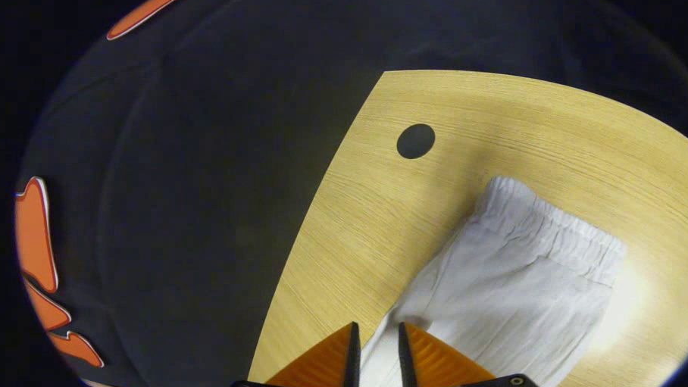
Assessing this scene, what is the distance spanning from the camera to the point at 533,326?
11.7cm

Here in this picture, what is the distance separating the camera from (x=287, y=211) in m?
0.366

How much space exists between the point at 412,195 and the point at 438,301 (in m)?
0.137

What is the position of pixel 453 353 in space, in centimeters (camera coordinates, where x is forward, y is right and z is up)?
(8.1, 5.0, -8.4)

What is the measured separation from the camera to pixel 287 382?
0.222ft

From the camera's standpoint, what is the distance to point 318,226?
1.215ft

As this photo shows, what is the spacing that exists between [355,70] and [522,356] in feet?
1.504

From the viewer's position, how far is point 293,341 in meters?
0.328

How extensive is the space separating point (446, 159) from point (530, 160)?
95 millimetres

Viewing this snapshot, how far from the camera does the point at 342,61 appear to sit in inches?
12.50

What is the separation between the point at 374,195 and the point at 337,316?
0.191 meters

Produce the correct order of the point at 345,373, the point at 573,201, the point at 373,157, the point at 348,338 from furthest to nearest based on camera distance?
the point at 373,157, the point at 573,201, the point at 348,338, the point at 345,373

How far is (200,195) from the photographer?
0.247 metres

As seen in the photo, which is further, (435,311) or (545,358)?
(435,311)

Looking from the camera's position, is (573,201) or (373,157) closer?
(573,201)

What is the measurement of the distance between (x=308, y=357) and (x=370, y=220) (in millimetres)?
225

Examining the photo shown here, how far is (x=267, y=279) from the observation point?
37.8cm

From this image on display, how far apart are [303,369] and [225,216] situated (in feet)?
0.820

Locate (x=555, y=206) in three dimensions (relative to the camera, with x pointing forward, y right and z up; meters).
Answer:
(0.153, 0.183, -0.005)

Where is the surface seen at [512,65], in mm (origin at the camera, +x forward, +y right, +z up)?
(363, 347, 339)

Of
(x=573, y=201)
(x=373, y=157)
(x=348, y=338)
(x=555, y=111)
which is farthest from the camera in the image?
(x=373, y=157)

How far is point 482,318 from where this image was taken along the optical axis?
0.497 feet

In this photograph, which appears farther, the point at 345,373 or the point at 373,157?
the point at 373,157
